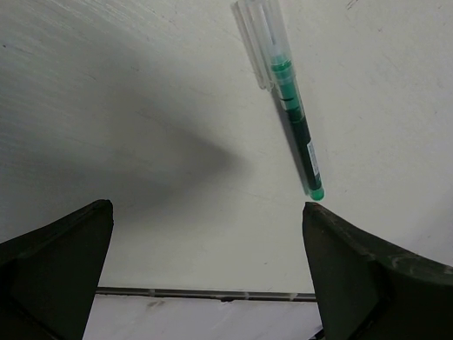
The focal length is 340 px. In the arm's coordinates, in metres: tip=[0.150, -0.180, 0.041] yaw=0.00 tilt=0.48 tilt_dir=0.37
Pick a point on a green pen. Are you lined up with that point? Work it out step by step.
Green pen: pixel (263, 34)
Going straight down, the gripper lands at: (181, 168)
Error right in the picture ≈ 0.039 m
Error up in the picture ≈ 0.061 m
Picture right, in the arm's axes = (cos(yaw), sin(yaw)) = (cos(0.00), sin(0.00)) = (1.000, 0.000)
Picture up, in the arm's axes = (-sin(yaw), cos(yaw)) = (0.000, 1.000)
Move = error right · picture right + error up · picture up = 0.039 · (1.000, 0.000) + 0.061 · (0.000, 1.000) = (0.039, 0.061) m
Target = tip + move = (0.150, -0.180) + (0.039, 0.061) = (0.189, -0.119) m
Length of the move = √(0.039² + 0.061²) = 0.072 m
Lined up (within 0.02 m)? 0.072 ≥ 0.02, so no
